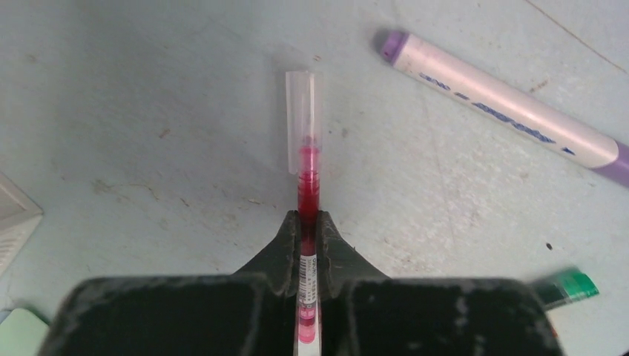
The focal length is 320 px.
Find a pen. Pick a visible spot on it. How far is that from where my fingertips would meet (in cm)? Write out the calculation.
Where the fingertips would meet: pixel (312, 217), depth ≈ 14.9 cm
Pen: pixel (415, 57), depth ≈ 11.5 cm
Ahead = object depth - fingertip depth = 11.5 - 14.9 = -3.4 cm
Right of the fingertips ≈ 3.8 cm
Down from the fingertips ≈ -6.2 cm
Total distance = sqrt(ahead^2 + right^2 + down^2) = sqrt((-3.4)^2 + 3.8^2 + (-6.2)^2) = 8.0 cm
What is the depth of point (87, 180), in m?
0.178
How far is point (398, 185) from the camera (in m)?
0.143
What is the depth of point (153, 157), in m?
0.164
